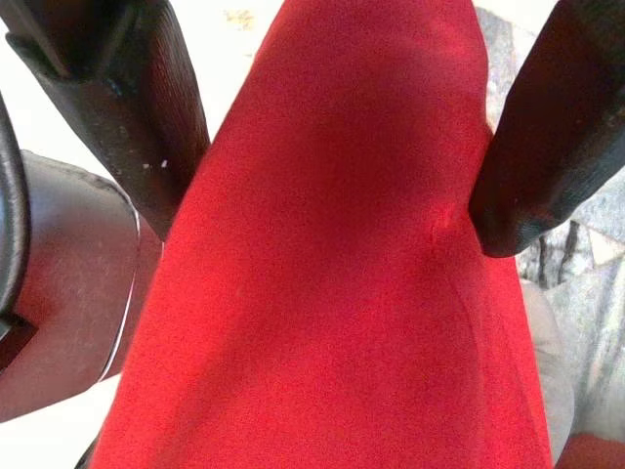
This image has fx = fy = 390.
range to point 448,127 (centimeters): 8.7
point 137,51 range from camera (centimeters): 5.3
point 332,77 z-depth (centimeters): 7.6
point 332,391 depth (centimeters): 6.2
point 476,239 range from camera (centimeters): 8.2
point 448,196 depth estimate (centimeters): 7.9
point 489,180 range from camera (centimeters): 7.5
